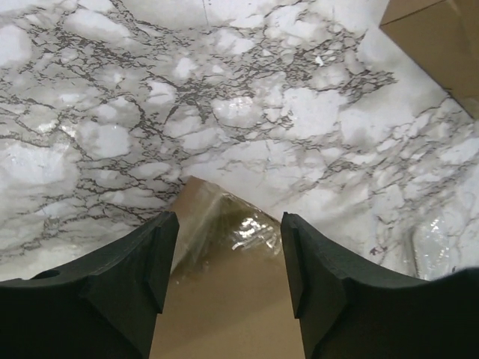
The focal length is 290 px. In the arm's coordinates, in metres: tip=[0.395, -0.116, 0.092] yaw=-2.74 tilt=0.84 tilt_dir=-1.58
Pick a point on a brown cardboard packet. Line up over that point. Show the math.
Brown cardboard packet: at (228, 310)
Spot straight below the gripper: (219, 214)
Offset right in the picture: about 0.004 m
Offset up in the picture: about -0.056 m
Picture right, in the arm's axes = (cos(yaw), sin(yaw)) = (cos(-2.74), sin(-2.74)) = (-0.920, -0.391)
Picture up, in the arm's axes = (-sin(yaw), cos(yaw)) = (0.391, -0.920)
Move = offset right * picture right + offset up * picture up = 0.004 * (-0.920, -0.391) + (-0.056) * (0.391, -0.920) = (-0.026, 0.050) m
New position = tip + move = (0.395, -0.116) + (-0.026, 0.050) = (0.369, -0.066) m
Length of the move = sqrt((-0.026)^2 + 0.050^2) = 0.056 m
Lined up before moving (within 0.02 m)? 0.056 >= 0.02, so no
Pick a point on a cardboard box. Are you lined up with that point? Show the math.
Cardboard box: at (436, 31)
Spot straight below the gripper: (219, 214)
Offset right in the picture: about 0.191 m
Offset up in the picture: about 0.130 m
Picture right, in the arm's axes = (cos(yaw), sin(yaw)) = (cos(-2.74), sin(-2.74)) = (-0.920, -0.391)
Picture up, in the arm's axes = (-sin(yaw), cos(yaw)) = (0.391, -0.920)
Move = offset right * picture right + offset up * picture up = 0.191 * (-0.920, -0.391) + 0.130 * (0.391, -0.920) = (-0.125, -0.194) m
New position = tip + move = (0.395, -0.116) + (-0.125, -0.194) = (0.270, -0.310) m
Length of the move = sqrt((-0.125)^2 + (-0.194)^2) = 0.231 m
Lined up (within 0.02 m)? 0.231 >= 0.02, so no
